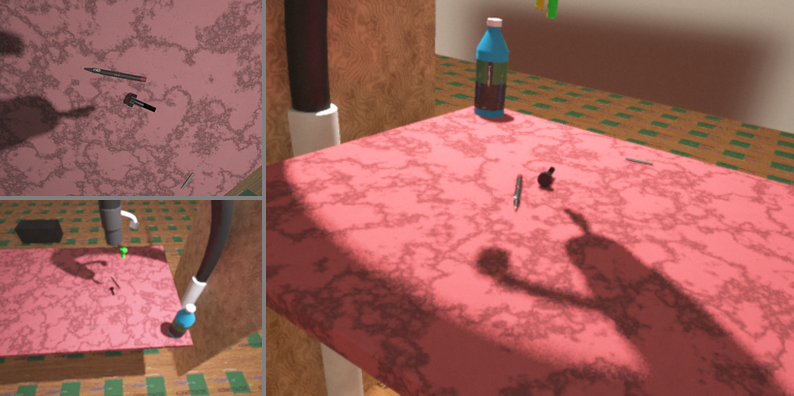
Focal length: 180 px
the bolt at (x=140, y=104) distance to camera ... 324 millimeters
estimated depth of the pen at (x=116, y=74) ... 319 millimeters
straight-line distance the pen at (x=116, y=74) to the bolt at (x=140, y=104) ... 64 millimeters
straight-line distance pixel (x=104, y=135) to pixel (x=244, y=63) ... 296 millimeters
pixel (x=104, y=135) z distance from camera ... 373 millimeters
depth to pixel (x=151, y=88) ... 329 millimeters
camera-nearest of pixel (x=89, y=56) and pixel (x=37, y=151) ... Pixel (x=89, y=56)
